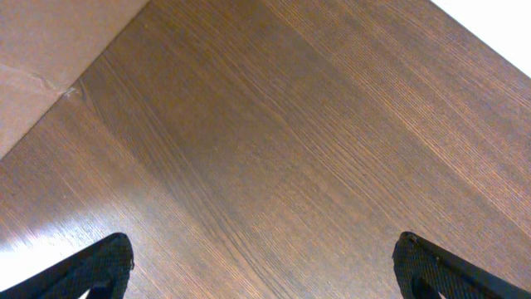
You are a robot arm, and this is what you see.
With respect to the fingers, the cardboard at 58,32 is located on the left.
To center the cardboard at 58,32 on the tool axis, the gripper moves 25.9 centimetres left and 5.7 centimetres up.
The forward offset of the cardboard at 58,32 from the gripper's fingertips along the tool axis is 29.1 centimetres.
